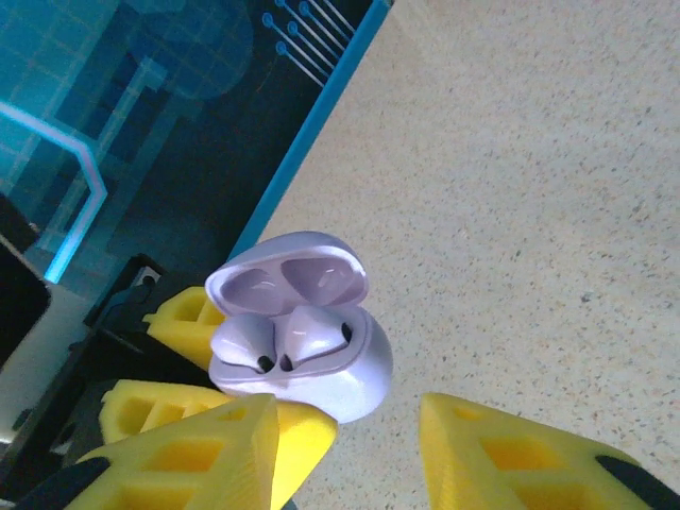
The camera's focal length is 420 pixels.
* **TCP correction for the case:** left by 0 mm / up by 6 mm
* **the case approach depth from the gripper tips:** 5 mm
